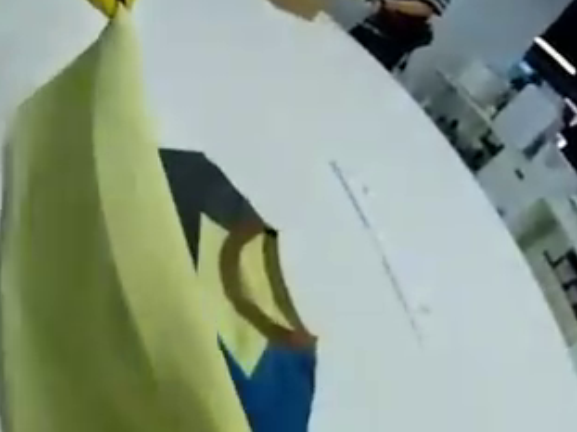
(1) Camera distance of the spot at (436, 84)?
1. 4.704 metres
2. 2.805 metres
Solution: 2. 2.805 metres
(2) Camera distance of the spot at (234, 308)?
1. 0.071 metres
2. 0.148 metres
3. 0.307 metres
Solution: 3. 0.307 metres
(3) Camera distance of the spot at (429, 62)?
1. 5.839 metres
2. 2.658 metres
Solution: 2. 2.658 metres
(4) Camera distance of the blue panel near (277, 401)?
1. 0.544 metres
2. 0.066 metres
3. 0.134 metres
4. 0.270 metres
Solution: 4. 0.270 metres
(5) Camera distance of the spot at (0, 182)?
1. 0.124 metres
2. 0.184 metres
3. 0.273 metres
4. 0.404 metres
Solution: 3. 0.273 metres
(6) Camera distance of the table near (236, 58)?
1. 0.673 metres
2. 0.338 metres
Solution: 1. 0.673 metres
